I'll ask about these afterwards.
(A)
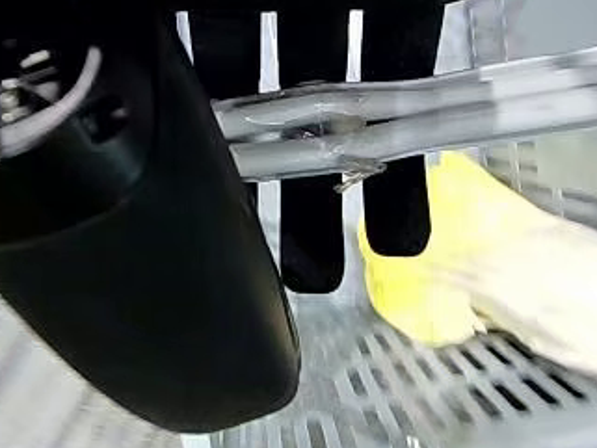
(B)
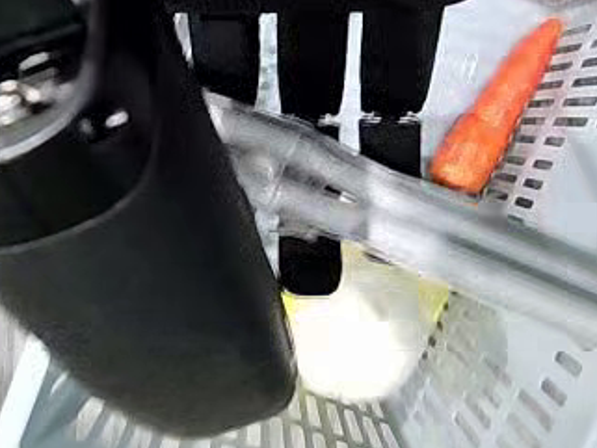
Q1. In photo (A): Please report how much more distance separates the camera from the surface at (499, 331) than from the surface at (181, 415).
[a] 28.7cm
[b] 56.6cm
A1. a

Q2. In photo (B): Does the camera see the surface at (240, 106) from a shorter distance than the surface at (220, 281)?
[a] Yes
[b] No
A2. b

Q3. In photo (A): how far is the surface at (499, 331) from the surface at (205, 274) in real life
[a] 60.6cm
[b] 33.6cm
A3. b

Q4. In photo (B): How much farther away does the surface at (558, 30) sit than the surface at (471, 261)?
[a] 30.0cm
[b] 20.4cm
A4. a

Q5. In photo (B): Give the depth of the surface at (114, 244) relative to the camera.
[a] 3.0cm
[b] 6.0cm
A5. b

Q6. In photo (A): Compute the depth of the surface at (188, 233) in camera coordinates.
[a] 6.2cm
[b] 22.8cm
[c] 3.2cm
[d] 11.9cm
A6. a

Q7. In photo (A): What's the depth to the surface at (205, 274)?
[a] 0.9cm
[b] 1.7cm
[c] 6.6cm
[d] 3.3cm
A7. c

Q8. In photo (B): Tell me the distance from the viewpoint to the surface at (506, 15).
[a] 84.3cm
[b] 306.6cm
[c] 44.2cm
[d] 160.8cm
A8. c

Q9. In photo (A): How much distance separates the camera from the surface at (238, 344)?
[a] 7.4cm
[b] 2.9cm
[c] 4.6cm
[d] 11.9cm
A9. a

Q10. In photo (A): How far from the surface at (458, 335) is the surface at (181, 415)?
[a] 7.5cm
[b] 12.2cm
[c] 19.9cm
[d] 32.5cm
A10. d

